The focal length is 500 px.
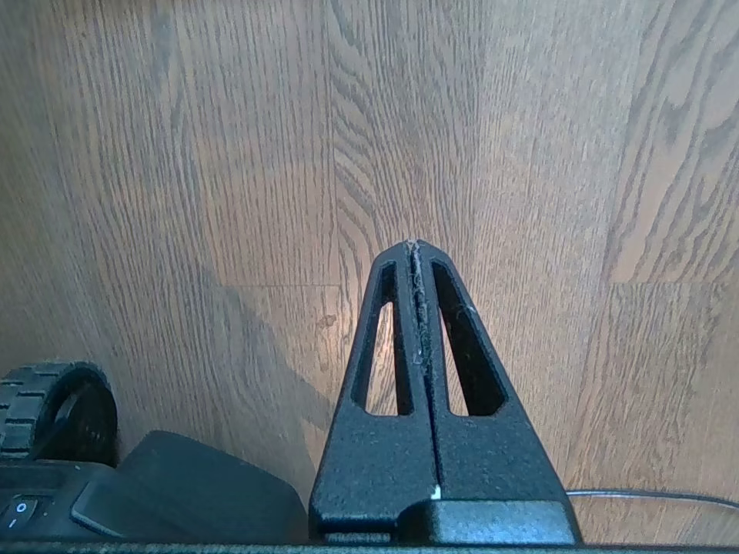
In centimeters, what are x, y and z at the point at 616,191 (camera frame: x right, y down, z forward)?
(21.5, -7.4, 43.1)

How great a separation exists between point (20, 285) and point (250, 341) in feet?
0.766

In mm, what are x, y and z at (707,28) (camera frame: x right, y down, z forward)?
(261, -193, 382)

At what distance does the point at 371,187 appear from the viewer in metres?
0.438

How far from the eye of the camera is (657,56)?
39.0 centimetres

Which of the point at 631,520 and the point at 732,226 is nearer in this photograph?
the point at 732,226

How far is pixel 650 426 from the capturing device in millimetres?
524

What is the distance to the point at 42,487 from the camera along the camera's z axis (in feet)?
1.121

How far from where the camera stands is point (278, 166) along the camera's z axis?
435 millimetres

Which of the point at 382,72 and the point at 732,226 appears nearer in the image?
the point at 382,72

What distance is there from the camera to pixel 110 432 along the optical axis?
51.2 cm

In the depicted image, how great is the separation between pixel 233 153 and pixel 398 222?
157mm

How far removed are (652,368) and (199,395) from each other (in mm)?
472

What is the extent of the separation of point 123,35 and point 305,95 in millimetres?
152

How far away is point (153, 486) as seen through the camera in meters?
0.429

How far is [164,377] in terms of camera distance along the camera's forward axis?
1.728 ft

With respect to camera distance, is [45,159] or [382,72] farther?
[45,159]

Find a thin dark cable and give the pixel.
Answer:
(686, 497)
